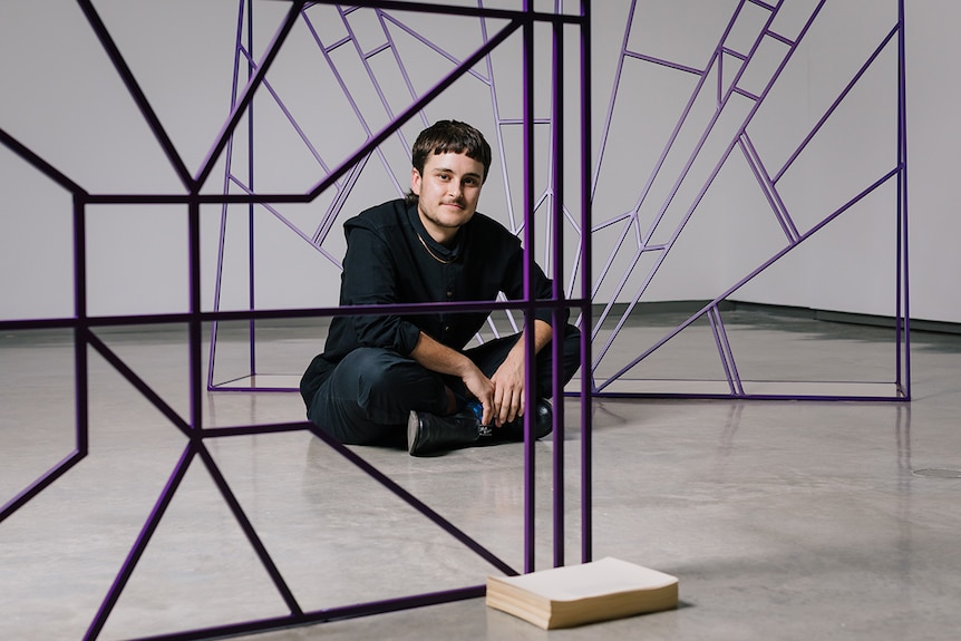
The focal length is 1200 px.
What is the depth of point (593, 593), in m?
1.702
